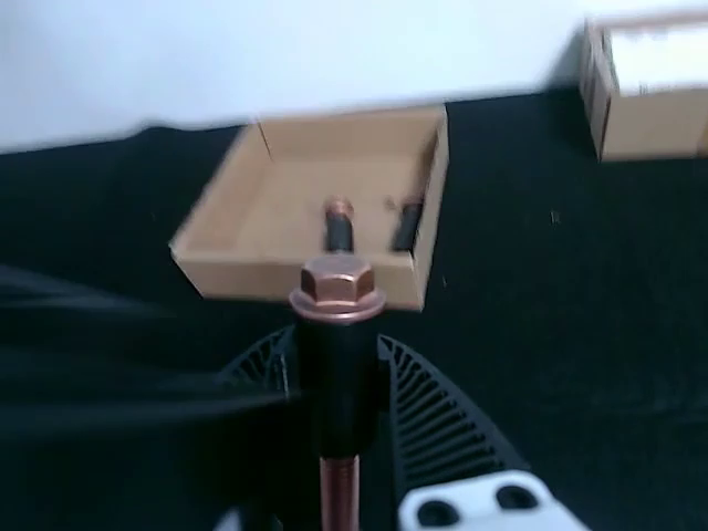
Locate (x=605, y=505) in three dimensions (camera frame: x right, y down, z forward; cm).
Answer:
(10.7, 10.2, 20.9)

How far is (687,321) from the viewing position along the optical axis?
25.7 centimetres

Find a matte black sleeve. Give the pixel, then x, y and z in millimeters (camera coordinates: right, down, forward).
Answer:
[337,388], at (-2, 29, 113)

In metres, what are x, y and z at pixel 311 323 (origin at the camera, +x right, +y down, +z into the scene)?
(-0.008, 0.014, 0.107)

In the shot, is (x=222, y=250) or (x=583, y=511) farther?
(x=222, y=250)

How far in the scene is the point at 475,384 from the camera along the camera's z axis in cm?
25.9

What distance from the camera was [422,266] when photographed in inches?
11.77

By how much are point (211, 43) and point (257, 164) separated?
4.73 inches

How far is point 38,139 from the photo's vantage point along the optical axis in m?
0.53

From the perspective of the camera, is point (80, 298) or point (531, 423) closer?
point (531, 423)

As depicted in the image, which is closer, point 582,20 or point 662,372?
point 662,372

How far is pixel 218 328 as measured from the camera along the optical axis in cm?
32.5

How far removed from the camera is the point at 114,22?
0.43 metres

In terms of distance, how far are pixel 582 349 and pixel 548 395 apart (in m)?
0.03

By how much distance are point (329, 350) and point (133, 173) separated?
42.7cm

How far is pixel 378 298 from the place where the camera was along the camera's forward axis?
11.2cm

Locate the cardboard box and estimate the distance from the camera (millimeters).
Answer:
(238,270), 309 millimeters

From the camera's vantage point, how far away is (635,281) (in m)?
0.28

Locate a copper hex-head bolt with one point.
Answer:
(337,290)

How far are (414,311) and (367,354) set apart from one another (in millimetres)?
191
